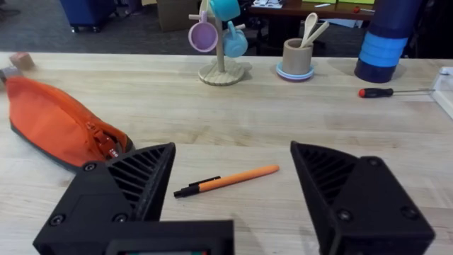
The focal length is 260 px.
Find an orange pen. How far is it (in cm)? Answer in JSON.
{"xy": [226, 180], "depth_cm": 34.1}
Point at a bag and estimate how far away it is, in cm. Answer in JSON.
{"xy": [57, 123], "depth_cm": 34.2}
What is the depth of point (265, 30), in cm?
269.0
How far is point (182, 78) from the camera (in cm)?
56.1
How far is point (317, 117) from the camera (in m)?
0.45
